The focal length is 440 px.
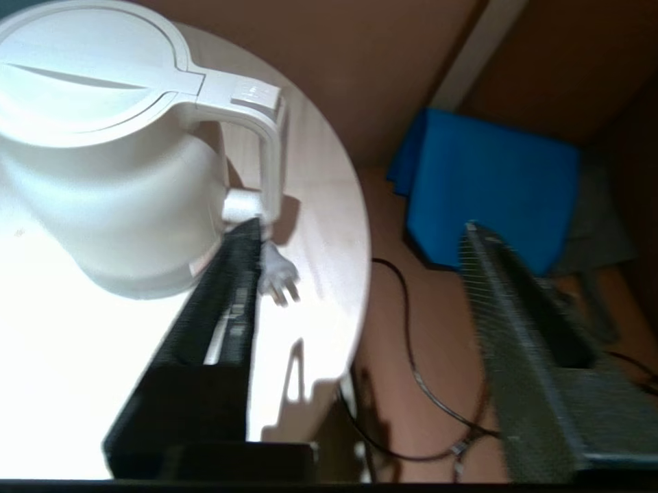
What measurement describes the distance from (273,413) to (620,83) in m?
0.726

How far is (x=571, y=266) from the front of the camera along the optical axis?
747mm

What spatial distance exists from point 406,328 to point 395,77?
15.69 inches

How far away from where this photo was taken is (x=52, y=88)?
222 mm

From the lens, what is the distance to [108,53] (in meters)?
0.232

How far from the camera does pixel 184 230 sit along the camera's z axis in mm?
293

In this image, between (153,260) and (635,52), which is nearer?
(153,260)

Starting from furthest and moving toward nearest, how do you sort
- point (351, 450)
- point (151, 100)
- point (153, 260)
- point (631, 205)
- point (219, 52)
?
point (631, 205), point (351, 450), point (219, 52), point (153, 260), point (151, 100)

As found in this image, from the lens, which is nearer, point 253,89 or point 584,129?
point 253,89

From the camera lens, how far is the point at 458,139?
68.2cm

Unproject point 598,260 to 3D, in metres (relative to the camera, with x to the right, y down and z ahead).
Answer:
(0.459, 0.024, 0.747)

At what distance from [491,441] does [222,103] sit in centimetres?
59.7

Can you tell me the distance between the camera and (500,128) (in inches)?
27.75

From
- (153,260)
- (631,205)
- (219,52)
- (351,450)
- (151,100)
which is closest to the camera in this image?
(151,100)

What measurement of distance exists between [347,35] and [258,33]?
0.127m

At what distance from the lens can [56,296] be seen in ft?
1.179

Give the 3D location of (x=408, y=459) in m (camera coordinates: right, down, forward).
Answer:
(0.106, 0.286, 0.591)

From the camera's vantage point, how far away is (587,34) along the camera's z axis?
0.611 meters

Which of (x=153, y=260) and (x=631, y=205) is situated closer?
(x=153, y=260)

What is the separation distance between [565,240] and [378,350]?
37.7 centimetres

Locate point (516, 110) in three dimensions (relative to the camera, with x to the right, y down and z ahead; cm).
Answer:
(31.5, -23.0, 74.2)

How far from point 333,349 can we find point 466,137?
1.524 ft

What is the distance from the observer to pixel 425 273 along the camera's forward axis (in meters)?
0.733
